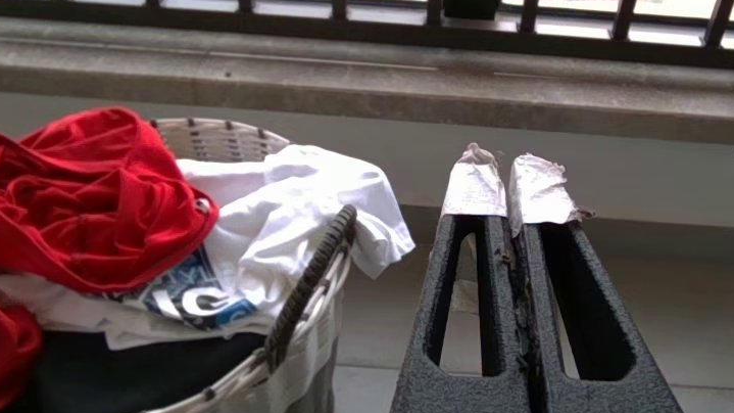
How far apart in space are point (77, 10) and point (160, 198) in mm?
514

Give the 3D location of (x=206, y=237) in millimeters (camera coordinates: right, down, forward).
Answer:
(-129, 25, 572)

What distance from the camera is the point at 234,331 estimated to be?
1.766ft

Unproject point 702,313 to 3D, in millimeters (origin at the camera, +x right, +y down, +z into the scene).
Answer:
(489, 155, 922)

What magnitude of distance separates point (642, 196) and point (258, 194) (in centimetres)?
59.6

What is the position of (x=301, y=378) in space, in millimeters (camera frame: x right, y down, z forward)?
(-52, 143, 569)

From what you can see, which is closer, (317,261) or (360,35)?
(317,261)

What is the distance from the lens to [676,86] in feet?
2.88

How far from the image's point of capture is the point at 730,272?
3.196 ft

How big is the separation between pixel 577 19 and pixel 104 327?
2.327 feet

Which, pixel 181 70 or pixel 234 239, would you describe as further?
pixel 181 70

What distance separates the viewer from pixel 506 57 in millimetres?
910

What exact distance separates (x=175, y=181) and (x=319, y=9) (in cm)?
42.1

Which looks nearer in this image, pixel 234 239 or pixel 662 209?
pixel 234 239

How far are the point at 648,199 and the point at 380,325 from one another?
0.43 metres

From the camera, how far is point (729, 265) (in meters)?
0.98

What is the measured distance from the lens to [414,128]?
35.92 inches

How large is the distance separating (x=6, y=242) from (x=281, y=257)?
202mm

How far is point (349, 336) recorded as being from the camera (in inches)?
37.34

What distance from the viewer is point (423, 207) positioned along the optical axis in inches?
39.89

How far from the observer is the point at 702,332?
0.90 metres
